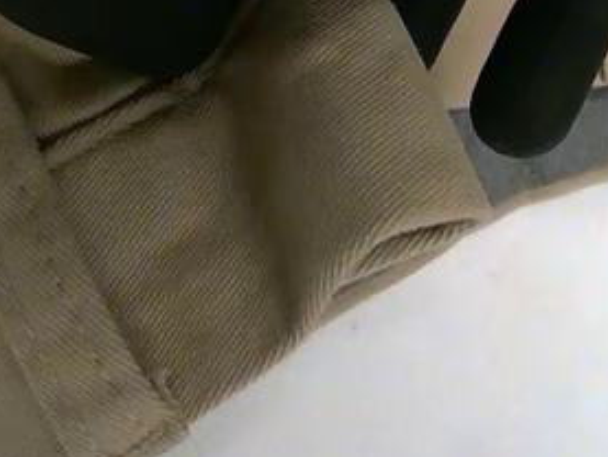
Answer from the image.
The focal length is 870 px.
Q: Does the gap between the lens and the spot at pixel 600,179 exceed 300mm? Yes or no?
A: No.
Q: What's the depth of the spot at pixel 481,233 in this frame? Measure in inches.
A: 7.5in.
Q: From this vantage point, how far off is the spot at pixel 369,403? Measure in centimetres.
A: 16.8cm.
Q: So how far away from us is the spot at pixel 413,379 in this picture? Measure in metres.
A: 0.174m.
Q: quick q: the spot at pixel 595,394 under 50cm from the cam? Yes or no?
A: Yes.
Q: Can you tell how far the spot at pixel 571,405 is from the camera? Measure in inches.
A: 7.7in.
